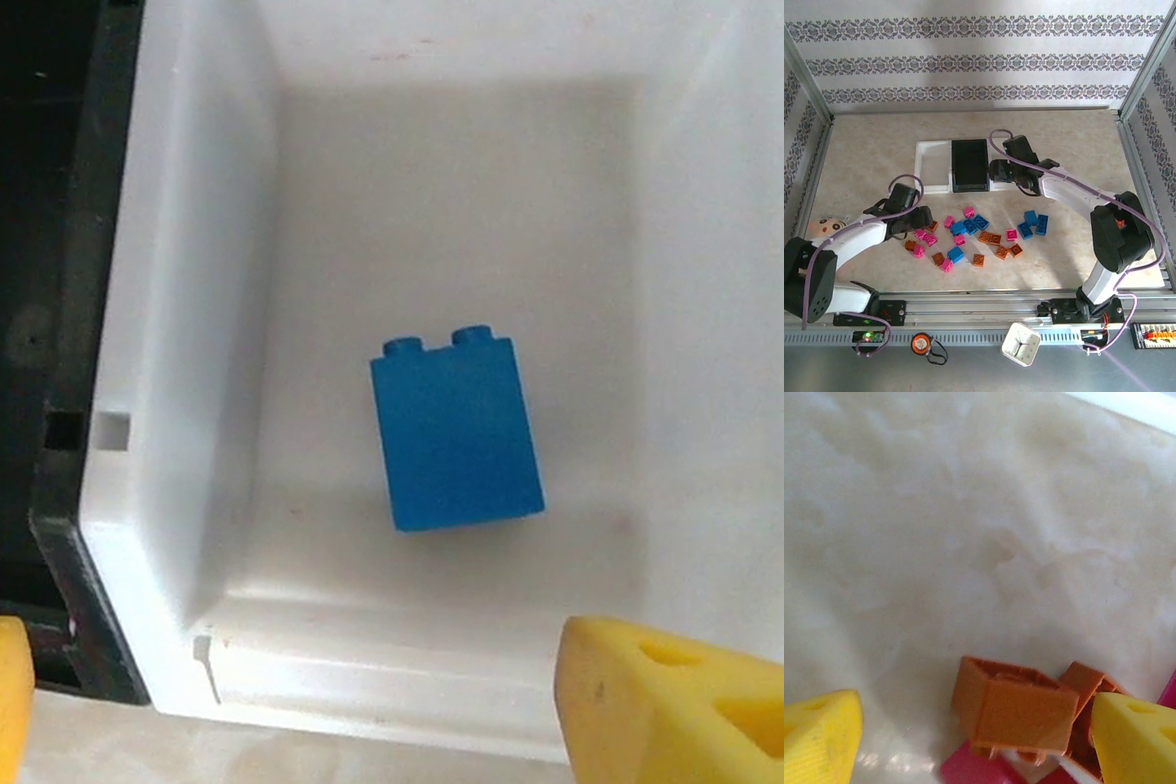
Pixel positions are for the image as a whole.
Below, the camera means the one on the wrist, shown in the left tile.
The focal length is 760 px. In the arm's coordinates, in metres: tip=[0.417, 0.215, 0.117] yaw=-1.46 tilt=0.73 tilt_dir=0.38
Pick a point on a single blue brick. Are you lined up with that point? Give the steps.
Single blue brick: at (452, 430)
Where the gripper would land if it went straight down: (365, 617)
Offset right in the image ≈ 0.019 m
Offset up in the image ≈ 0.038 m
Image right, in the arm's axes = (cos(yaw), sin(yaw)) = (cos(-1.46), sin(-1.46)) = (0.111, -0.994)
Image up, in the arm's axes = (-sin(yaw), cos(yaw)) = (0.994, 0.111)
Move = offset right × image right + offset up × image up = 0.019 × (0.111, -0.994) + 0.038 × (0.994, 0.111) = (0.040, -0.015) m
Target = tip + move = (0.417, 0.215) + (0.040, -0.015) = (0.457, 0.200) m
Distance to move = √(0.040² + (-0.015)²) = 0.043 m
Lined up (within 0.02 m)? 0.043 ≥ 0.02, so no
